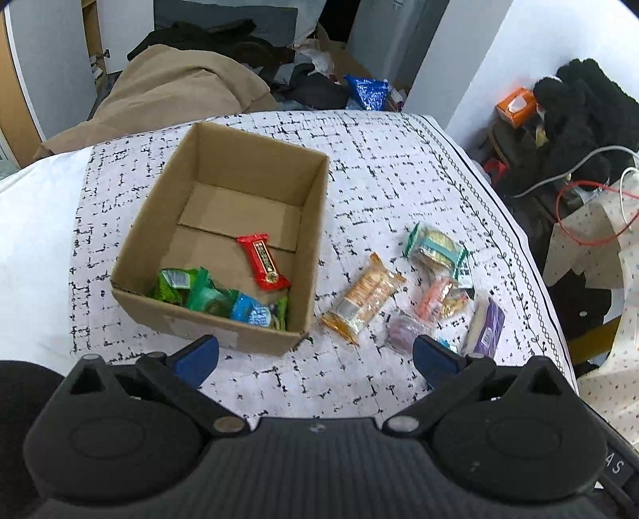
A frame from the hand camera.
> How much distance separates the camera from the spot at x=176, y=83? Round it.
0.56 m.
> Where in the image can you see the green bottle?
This image doesn't seem to have a green bottle in it.
